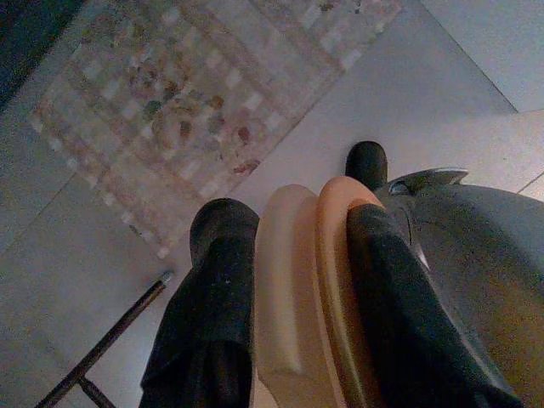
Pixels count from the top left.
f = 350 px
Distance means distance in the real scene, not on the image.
(1) Distance between point 348,218 and point 504,177 please
Solution: roughly 62.5cm
(2) Distance of point 447,113 relative to point 282,269?
Solution: roughly 60.7cm
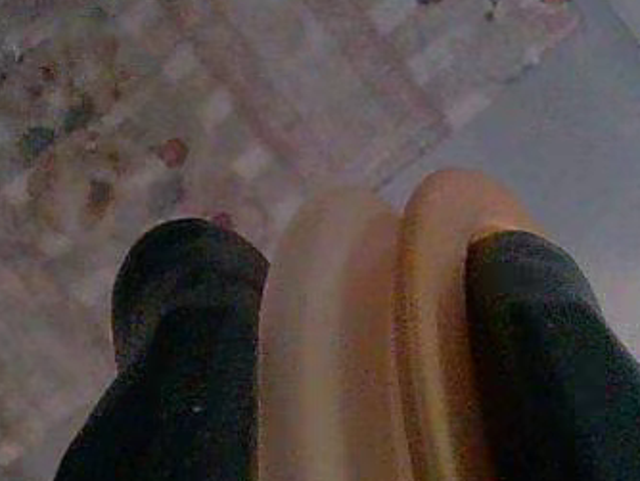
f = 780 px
(3) Distance between point 349,340 and point 562,129 please
Solution: roughly 59.7cm
(4) Distance of point 234,225 relative to point 186,342?
Solution: roughly 59.9cm
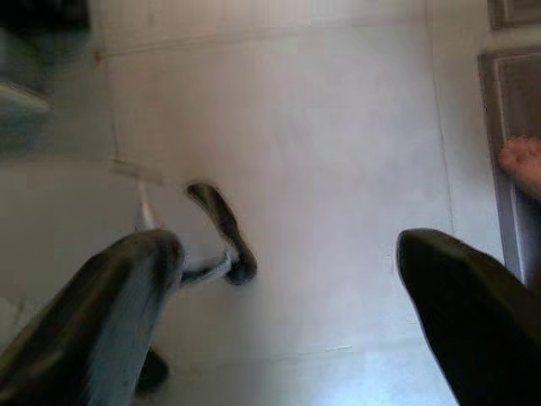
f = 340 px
(5) Distance between point 96,281 and point 318,349 please
Solution: roughly 64.3cm
(6) Distance of point 382,31 relative to point 343,390?
Solution: roughly 66.8cm
